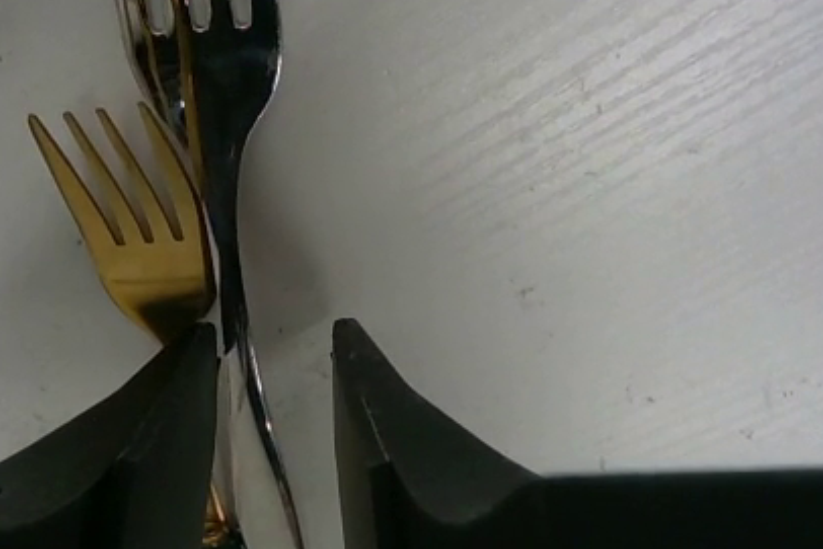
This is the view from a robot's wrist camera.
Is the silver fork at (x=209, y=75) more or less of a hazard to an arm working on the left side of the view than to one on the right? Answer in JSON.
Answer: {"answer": "more"}
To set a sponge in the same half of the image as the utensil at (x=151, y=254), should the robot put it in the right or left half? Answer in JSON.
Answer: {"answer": "left"}
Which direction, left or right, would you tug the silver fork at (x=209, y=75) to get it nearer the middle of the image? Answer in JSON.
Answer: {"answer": "right"}
